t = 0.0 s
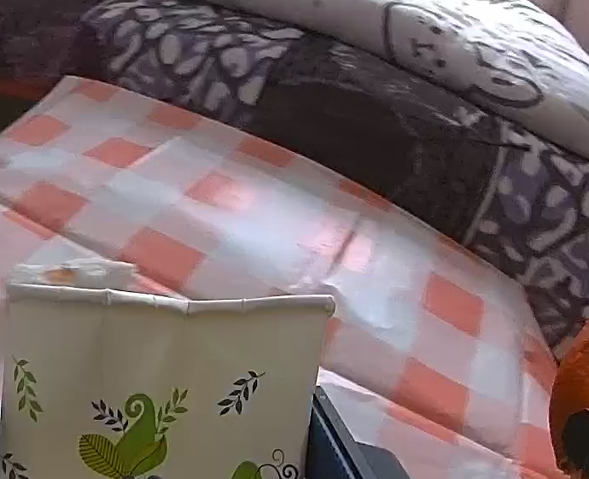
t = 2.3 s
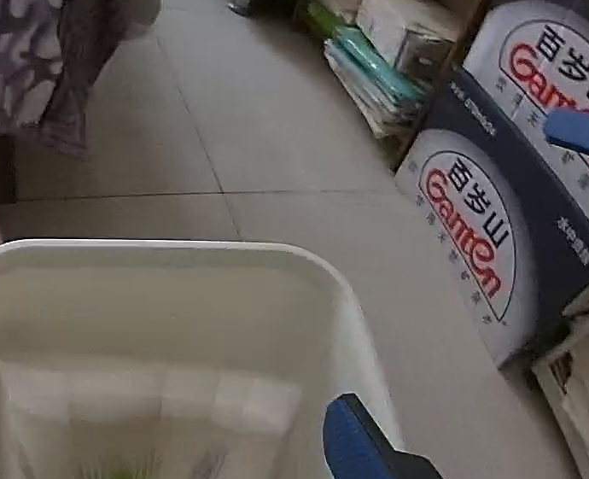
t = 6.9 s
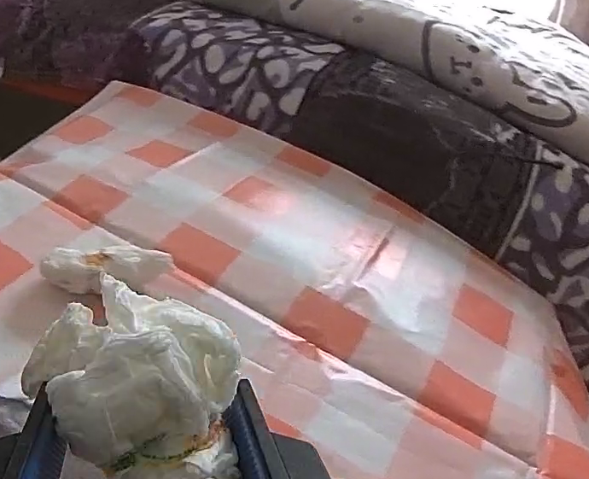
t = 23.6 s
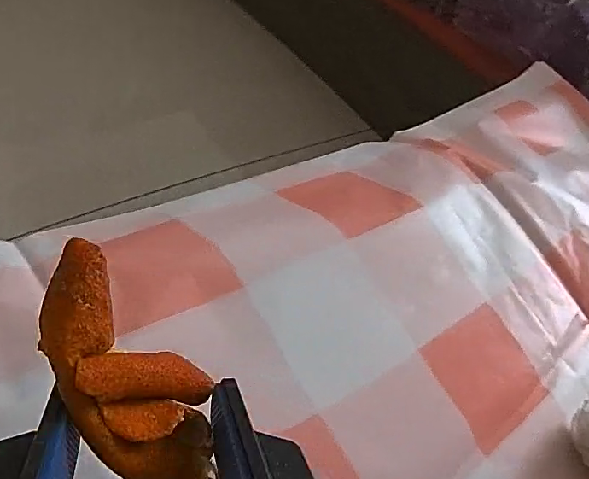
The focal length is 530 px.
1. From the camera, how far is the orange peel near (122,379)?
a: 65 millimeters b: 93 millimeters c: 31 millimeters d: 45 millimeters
b
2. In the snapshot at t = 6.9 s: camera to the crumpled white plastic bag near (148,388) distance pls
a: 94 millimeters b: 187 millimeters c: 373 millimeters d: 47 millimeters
a
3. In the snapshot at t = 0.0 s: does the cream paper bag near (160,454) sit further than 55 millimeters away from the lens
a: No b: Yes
b
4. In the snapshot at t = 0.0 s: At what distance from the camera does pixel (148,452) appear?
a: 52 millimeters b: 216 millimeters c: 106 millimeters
c
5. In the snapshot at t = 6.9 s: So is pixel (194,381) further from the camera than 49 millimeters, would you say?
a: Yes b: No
a
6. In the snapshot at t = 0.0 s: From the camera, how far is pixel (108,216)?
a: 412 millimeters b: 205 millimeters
a
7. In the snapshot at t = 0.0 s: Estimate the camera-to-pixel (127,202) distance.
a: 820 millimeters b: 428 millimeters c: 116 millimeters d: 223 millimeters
b
